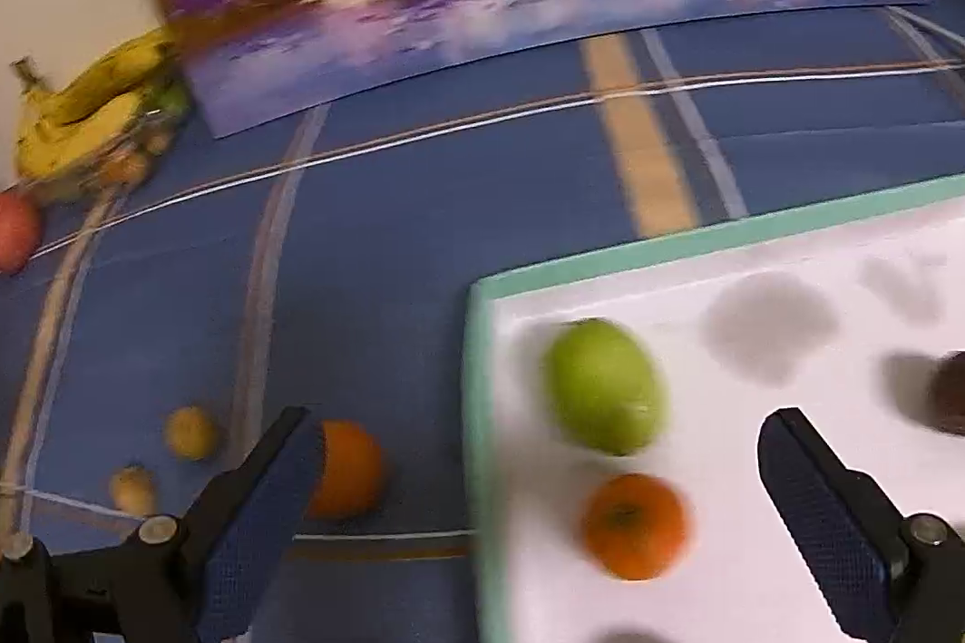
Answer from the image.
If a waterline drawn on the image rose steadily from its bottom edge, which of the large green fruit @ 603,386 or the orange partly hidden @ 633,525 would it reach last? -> the large green fruit
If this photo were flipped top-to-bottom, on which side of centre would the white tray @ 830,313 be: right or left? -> right
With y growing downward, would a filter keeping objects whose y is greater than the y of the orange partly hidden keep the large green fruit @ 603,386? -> no
